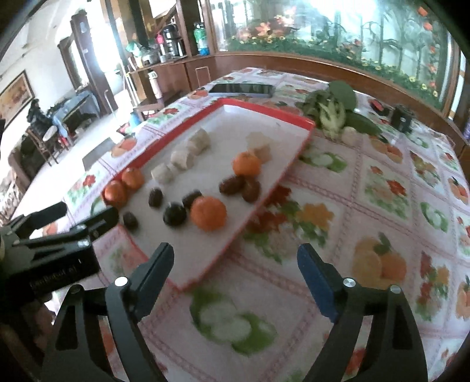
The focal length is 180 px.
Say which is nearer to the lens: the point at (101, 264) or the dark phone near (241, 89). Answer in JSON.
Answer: {"value": "point at (101, 264)"}
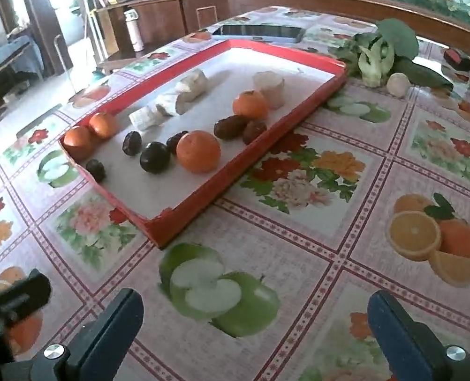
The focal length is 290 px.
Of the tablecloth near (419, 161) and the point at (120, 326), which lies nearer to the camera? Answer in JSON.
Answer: {"value": "point at (120, 326)"}
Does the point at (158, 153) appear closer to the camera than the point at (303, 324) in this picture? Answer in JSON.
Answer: {"value": false}
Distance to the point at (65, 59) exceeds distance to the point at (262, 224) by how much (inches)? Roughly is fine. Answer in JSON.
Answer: {"value_in": 104}
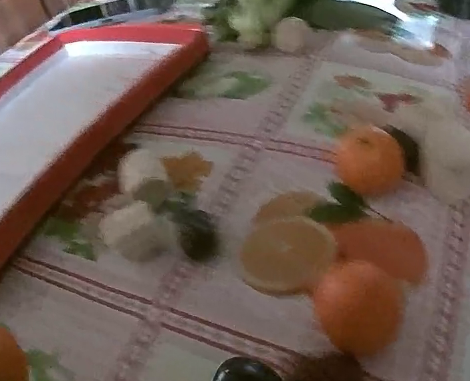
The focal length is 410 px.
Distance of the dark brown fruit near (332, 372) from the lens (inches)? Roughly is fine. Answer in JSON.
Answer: {"value_in": 5}
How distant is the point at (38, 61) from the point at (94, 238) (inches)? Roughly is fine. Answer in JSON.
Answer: {"value_in": 11}
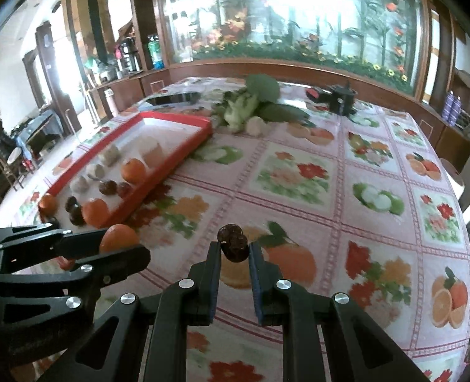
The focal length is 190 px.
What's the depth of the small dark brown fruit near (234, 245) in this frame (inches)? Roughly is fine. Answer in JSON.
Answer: {"value_in": 5}
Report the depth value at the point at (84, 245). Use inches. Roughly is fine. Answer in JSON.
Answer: {"value_in": 4}
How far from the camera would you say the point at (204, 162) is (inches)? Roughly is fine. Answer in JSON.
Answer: {"value_in": 10}
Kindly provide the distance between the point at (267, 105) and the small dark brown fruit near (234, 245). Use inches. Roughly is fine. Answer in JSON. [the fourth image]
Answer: {"value_in": 13}
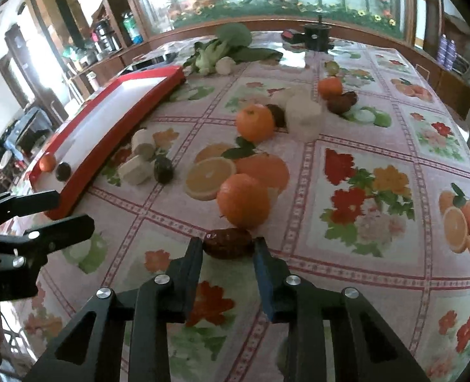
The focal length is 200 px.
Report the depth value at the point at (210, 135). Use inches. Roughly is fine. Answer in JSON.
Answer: {"value_in": 8}
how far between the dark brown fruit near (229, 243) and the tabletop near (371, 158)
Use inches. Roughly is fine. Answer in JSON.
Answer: {"value_in": 6}
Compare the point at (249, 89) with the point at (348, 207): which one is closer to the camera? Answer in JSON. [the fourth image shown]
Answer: {"value": "point at (348, 207)"}
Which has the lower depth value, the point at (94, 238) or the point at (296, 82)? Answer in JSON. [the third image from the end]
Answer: {"value": "point at (94, 238)"}
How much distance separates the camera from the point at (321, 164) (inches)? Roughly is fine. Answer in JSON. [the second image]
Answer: {"value_in": 9}
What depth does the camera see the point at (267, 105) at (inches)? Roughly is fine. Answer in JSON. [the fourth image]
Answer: {"value_in": 14}
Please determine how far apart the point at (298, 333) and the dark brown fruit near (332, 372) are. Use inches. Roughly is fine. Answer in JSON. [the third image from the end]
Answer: {"value_in": 1}
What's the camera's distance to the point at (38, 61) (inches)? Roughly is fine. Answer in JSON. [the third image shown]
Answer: {"value_in": 16}
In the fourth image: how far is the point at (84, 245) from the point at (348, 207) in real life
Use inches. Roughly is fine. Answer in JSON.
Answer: {"value_in": 10}
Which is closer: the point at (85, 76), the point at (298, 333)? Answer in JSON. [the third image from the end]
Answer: {"value": "point at (298, 333)"}
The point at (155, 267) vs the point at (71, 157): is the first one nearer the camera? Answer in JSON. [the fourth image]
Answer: {"value": true}
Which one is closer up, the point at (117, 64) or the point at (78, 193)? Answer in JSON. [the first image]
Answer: {"value": "point at (78, 193)"}
